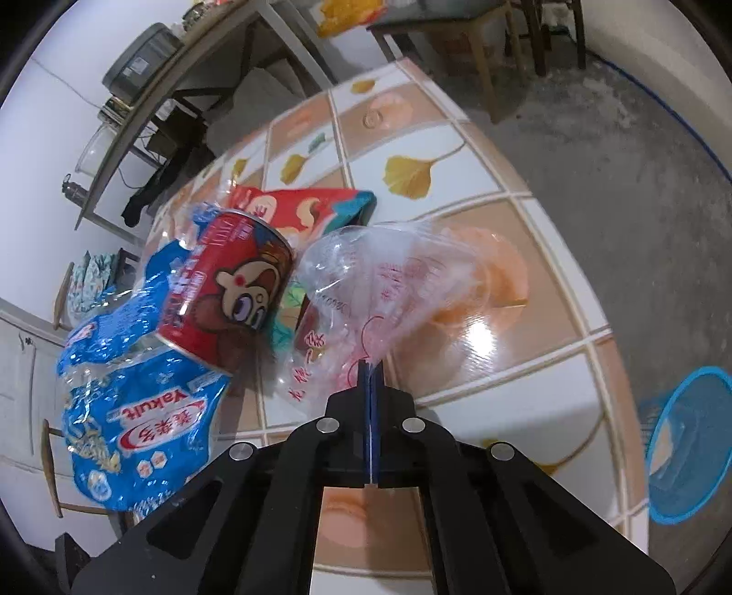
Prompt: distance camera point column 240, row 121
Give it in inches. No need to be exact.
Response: 38 inches or so.

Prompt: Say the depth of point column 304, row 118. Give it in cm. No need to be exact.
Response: Depth: 30 centimetres.

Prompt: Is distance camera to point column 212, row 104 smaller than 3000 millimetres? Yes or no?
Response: Yes

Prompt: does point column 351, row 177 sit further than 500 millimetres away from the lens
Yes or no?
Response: No

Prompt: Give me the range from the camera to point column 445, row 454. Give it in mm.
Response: Somewhere near 66 millimetres.

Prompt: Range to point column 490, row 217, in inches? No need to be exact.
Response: About 6 inches from the camera.

